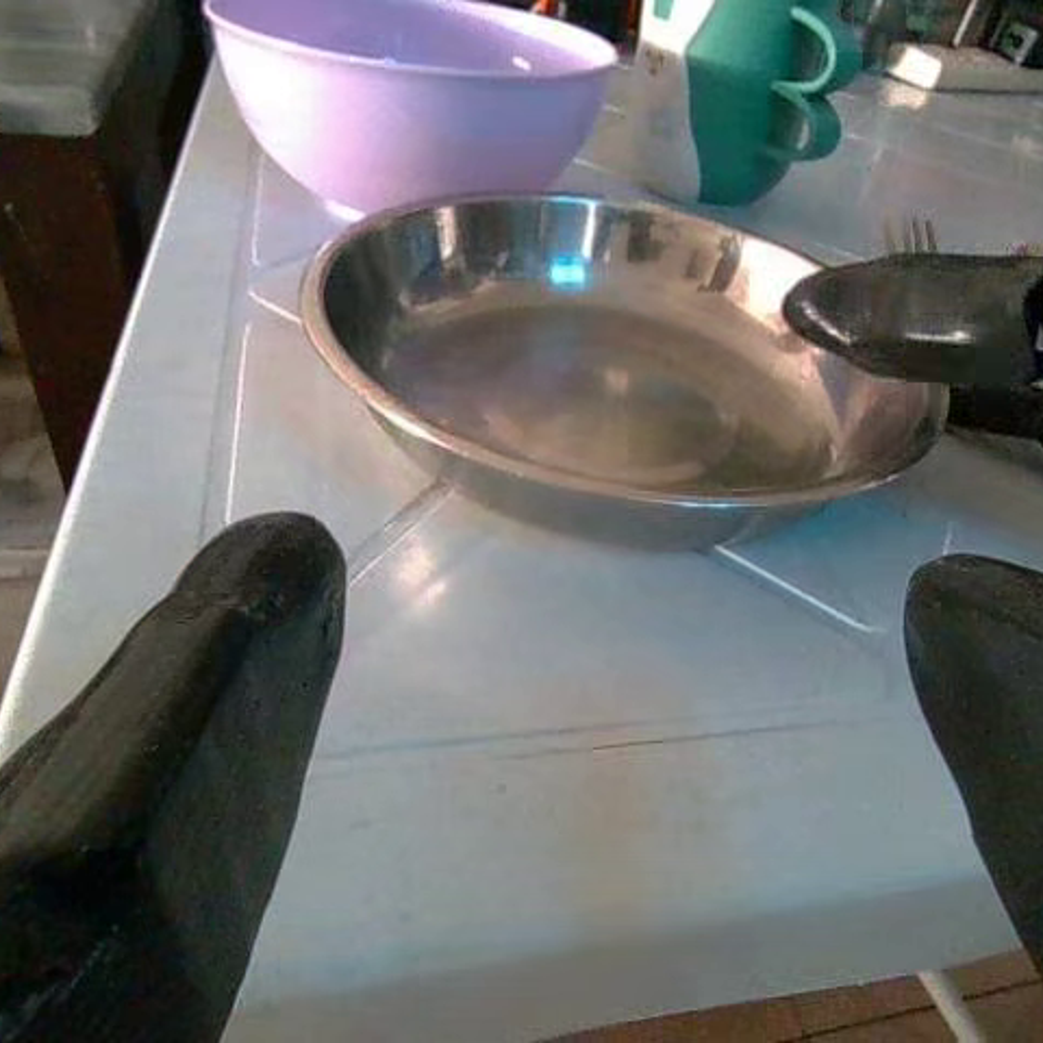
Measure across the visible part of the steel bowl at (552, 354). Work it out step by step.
Physical size ≈ 14.3 cm
Edge pixels: (302, 298), (933, 441)
Apparent size = √((933 − 302)² + (441 − 298)²) = 647 px
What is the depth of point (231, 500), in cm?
18.5
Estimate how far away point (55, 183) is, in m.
0.417
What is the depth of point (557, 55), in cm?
34.4
